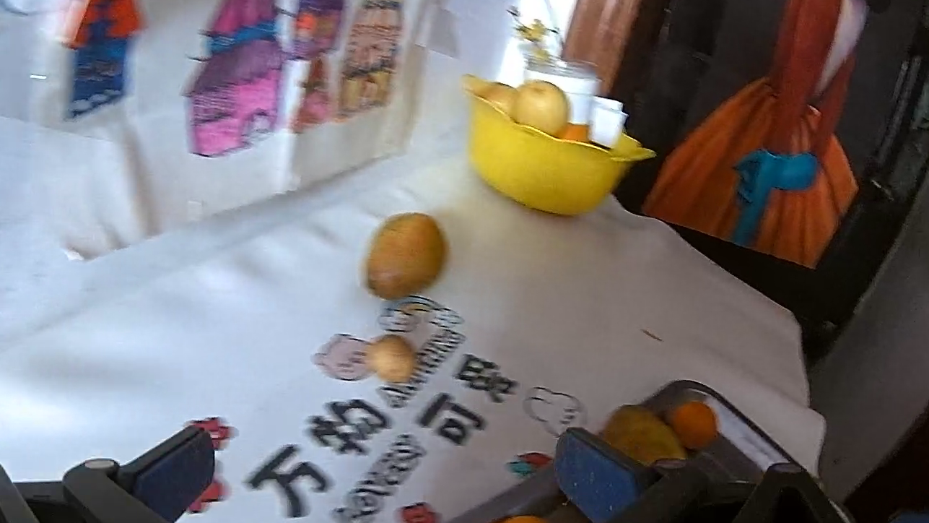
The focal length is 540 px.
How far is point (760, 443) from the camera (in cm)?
31.2
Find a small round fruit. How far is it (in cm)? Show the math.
Location: (389, 357)
Endpoints: (374, 340), (411, 377)
Size in the image = sqrt((411 - 374)^2 + (377 - 340)^2) = 52 px
Real size ≈ 2.9 cm
Depth = focal length * real size / size in the image = 540 * 2.9 / 52 = 30.1 cm
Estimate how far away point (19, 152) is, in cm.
21.3
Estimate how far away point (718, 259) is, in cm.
97.7
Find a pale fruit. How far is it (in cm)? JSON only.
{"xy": [542, 106], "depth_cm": 45.3}
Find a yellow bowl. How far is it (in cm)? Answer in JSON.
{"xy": [566, 178], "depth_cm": 50.5}
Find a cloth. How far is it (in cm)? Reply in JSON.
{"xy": [602, 308], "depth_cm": 43.5}
